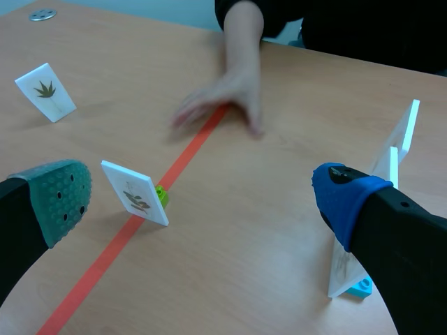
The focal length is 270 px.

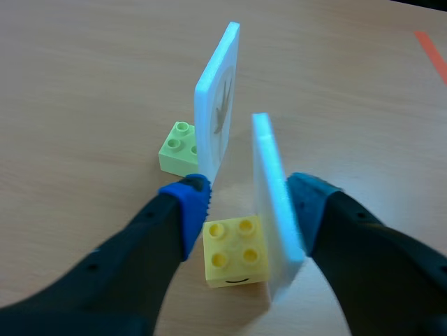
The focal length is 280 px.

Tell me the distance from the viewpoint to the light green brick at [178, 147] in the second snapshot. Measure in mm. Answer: Approximately 175 mm
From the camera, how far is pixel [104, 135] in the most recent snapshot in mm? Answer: Approximately 203 mm
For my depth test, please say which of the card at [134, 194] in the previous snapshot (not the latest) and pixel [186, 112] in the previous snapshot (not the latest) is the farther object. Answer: Pixel [186, 112] in the previous snapshot (not the latest)
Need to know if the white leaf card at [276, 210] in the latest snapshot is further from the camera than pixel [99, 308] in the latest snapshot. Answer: Yes
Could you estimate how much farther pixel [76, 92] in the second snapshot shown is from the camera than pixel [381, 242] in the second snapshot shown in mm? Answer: Approximately 141 mm
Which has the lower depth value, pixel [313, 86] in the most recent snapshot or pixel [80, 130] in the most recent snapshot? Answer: Pixel [80, 130] in the most recent snapshot
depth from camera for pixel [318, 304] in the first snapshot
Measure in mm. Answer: Approximately 296 mm
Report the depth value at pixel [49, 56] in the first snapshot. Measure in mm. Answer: Approximately 635 mm
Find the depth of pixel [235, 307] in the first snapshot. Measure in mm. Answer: Approximately 297 mm
